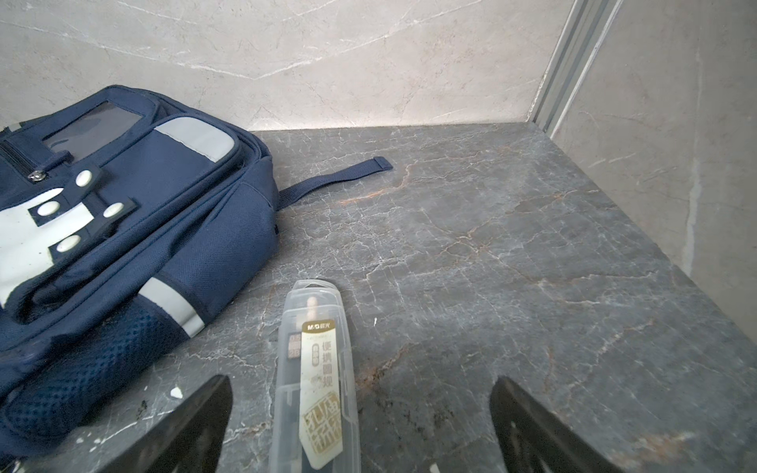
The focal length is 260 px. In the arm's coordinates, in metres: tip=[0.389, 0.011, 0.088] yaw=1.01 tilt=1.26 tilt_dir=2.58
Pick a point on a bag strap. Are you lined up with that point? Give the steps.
Bag strap: at (377, 164)
Where the gripper would land if it went straight down: (361, 433)
Error right in the picture ≈ 0.021 m
Error up in the picture ≈ 0.260 m
Picture right, in the arm's axes = (cos(yaw), sin(yaw)) = (cos(1.01), sin(1.01)) = (0.532, 0.847)
Picture up, in the arm's axes = (-sin(yaw), cos(yaw)) = (-0.847, 0.532)
Move = error right × picture right + error up × picture up = 0.021 × (0.532, 0.847) + 0.260 × (-0.847, 0.532) = (-0.209, 0.156) m
Goal = tip + move = (0.389, 0.011) + (-0.209, 0.156) = (0.180, 0.167) m
Length of the move = √((-0.209)² + 0.156²) = 0.261 m
Lined up (within 0.02 m)? 0.261 ≥ 0.02, so no
